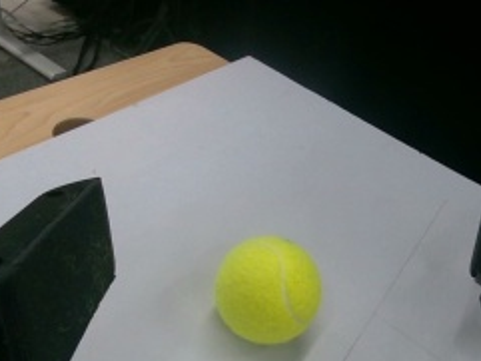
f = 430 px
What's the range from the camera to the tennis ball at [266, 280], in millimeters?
Close to 241 millimeters.
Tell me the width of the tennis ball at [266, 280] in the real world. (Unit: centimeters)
Approximately 6.1 centimeters.
